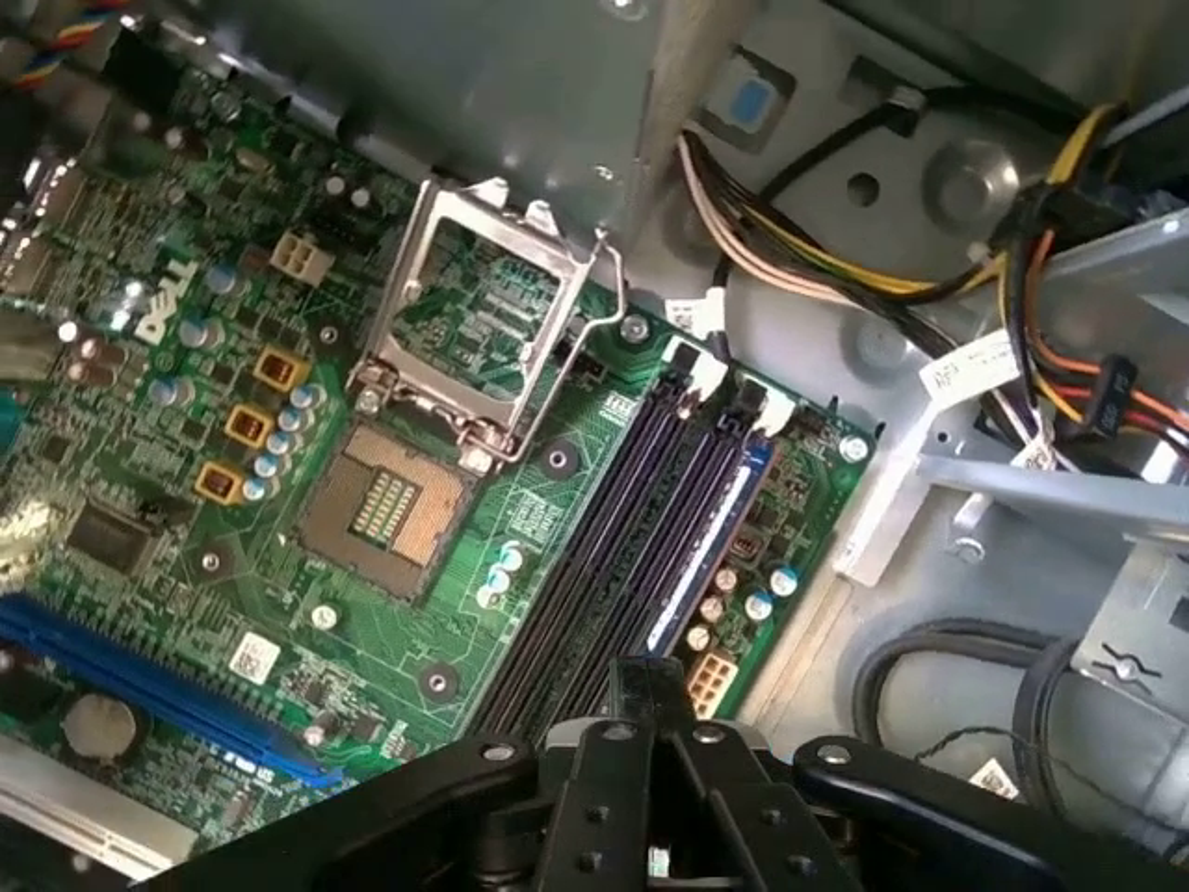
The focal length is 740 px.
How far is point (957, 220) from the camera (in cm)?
22.1
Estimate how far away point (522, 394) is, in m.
0.197
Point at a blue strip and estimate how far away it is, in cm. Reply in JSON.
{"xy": [117, 669], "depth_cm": 20.6}
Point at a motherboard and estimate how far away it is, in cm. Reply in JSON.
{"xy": [357, 478], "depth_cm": 21.1}
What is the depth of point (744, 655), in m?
0.218
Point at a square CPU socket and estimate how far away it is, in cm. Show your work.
Location: (385, 510)
Opposite edges: (322, 478), (447, 544)
Size in the image = √((447 − 322)² + (544 − 478)²) = 141 px
Actual size ≈ 4.1 cm
Distance from the camera = focal length × actual size ÷ size in the image = 740 × 4.1 ÷ 141 = 21.5 cm
